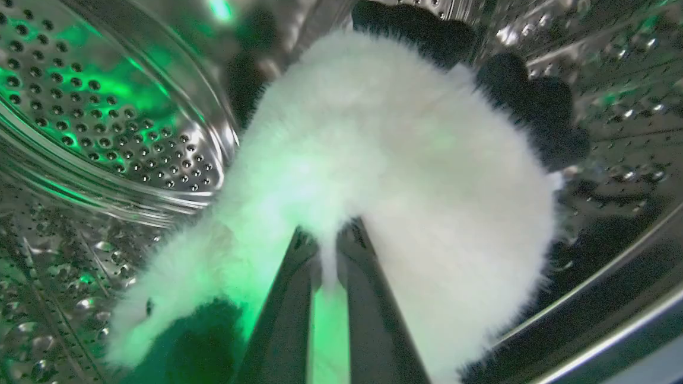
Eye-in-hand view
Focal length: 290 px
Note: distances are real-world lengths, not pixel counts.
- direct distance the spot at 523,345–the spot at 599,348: 2.9 centimetres.
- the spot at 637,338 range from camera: 11.0 centimetres.
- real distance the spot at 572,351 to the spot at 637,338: 2.3 centimetres.
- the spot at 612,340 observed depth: 11.5 centimetres.
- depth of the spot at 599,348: 11.6 centimetres.
